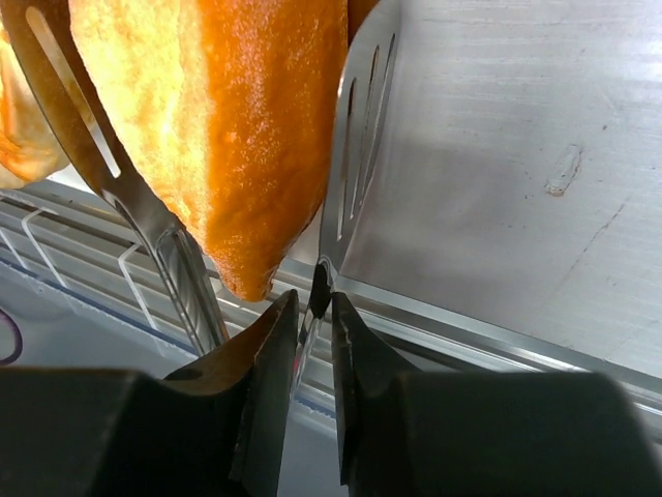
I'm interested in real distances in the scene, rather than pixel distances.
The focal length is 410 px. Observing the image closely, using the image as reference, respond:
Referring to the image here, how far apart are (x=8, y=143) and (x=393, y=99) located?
0.379ft

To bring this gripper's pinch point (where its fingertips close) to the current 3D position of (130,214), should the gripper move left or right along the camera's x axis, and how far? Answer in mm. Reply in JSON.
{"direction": "left", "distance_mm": 50}

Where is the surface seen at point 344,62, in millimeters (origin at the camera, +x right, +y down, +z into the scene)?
(3, -37, 77)

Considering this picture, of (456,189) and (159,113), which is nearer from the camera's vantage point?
(159,113)

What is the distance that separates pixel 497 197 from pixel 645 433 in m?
0.084

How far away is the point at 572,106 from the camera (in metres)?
0.088

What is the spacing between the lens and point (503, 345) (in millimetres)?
161

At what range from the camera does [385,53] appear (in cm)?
9.2

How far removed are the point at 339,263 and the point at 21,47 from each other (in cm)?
9.9

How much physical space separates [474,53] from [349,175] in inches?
1.63

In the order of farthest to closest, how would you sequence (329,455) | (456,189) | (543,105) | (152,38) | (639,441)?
1. (329,455)
2. (456,189)
3. (543,105)
4. (152,38)
5. (639,441)

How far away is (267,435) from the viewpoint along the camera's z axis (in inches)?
4.15

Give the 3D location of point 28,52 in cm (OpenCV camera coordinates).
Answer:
(-6.5, -4.3, 8.6)

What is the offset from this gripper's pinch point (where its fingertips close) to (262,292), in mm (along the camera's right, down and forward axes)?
(-15, -5, -22)

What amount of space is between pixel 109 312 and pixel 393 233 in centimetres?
26.0

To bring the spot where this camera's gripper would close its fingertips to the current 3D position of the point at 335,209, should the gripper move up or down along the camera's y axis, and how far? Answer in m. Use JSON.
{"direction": "up", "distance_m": 0.028}

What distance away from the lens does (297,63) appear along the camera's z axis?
0.071 m

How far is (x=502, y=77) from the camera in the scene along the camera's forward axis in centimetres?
9.1

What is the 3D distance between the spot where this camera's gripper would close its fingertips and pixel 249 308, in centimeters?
7.3

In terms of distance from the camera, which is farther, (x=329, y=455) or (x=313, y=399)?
(x=329, y=455)

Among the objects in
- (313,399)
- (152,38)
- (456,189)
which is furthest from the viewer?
(313,399)

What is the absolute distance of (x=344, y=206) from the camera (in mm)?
118

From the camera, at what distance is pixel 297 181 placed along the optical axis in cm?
8.7

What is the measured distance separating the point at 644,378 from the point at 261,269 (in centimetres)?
12.0

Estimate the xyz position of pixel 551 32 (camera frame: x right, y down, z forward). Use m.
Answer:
(0.045, -0.045, 0.082)

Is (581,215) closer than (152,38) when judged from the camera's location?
No

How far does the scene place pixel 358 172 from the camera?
0.374 feet
